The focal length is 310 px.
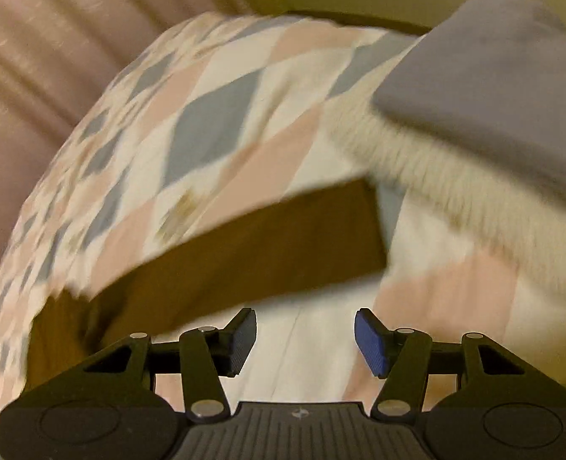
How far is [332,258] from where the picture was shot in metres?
0.265

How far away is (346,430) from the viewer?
49mm

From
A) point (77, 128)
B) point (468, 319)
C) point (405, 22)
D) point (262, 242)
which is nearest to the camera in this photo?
point (468, 319)

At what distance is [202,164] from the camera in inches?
16.53

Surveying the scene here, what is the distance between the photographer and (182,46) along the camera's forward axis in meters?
0.750

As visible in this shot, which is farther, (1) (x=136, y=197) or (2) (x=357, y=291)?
(1) (x=136, y=197)

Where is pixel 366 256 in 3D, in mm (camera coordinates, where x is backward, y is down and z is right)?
(-251, 22, 68)

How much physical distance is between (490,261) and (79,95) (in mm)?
1857

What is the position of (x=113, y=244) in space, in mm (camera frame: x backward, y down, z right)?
(-466, 19, -279)

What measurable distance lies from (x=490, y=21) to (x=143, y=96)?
0.784 metres

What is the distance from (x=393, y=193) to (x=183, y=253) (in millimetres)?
240

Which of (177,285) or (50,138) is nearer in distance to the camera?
(177,285)

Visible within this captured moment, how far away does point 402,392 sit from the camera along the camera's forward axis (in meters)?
0.060

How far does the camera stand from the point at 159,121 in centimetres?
48.1

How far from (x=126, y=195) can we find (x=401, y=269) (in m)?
0.448

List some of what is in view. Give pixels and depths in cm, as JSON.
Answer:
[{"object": "sleeve", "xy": [262, 250], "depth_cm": 30.2}]

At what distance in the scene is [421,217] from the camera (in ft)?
0.794

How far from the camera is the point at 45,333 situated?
47.3 centimetres
